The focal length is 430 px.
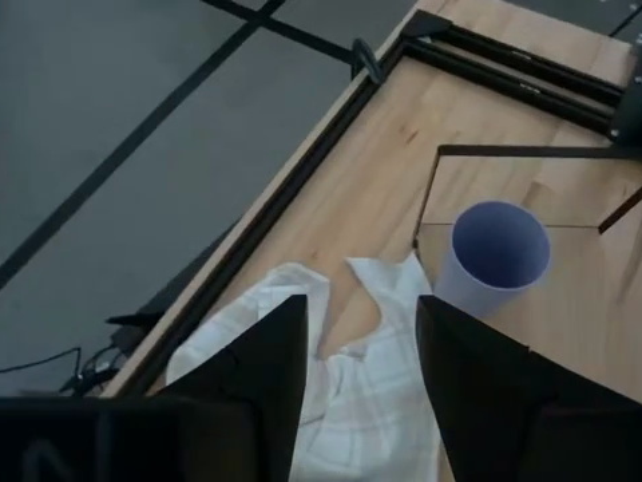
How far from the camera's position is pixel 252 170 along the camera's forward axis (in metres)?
1.640

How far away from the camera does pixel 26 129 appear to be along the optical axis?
1.788 meters

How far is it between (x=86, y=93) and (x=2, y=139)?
1.236 ft

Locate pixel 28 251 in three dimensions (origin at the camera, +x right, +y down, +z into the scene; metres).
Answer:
(-1.024, 0.035, 1.528)

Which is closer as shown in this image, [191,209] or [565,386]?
[565,386]

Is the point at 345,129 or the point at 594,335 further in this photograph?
the point at 345,129

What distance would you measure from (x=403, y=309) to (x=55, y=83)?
6.774 feet

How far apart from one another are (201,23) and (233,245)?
6.190 feet

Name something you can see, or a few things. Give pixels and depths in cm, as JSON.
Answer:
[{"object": "lavender cup", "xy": [498, 255], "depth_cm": 37.6}, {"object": "white cloth", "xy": [368, 402], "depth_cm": 38.7}]

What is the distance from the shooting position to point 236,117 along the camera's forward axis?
69.55 inches

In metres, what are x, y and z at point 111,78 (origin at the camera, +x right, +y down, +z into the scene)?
(-0.912, -0.708, 1.902)

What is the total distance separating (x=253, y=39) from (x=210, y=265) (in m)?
1.745

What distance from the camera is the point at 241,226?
0.534m

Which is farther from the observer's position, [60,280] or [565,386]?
[60,280]

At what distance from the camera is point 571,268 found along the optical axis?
17.86 inches

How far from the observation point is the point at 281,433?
73 millimetres

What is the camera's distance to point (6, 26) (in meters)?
2.089

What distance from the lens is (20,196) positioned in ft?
5.358
